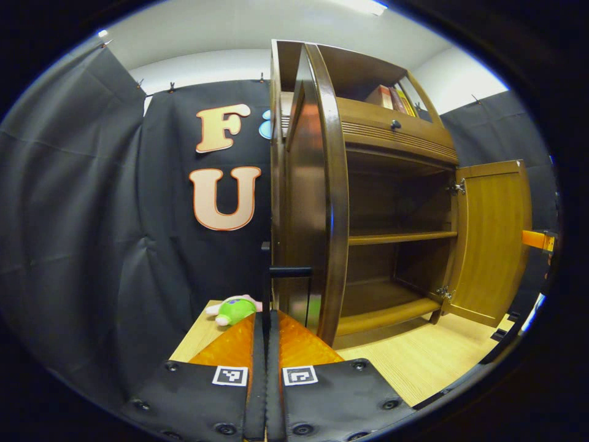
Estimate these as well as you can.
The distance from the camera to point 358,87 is 0.75 m.
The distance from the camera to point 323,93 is 0.12 m.
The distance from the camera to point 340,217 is 0.12 m.
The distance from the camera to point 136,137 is 0.64 m.
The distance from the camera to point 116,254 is 0.52 m.
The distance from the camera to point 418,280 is 0.65 m.
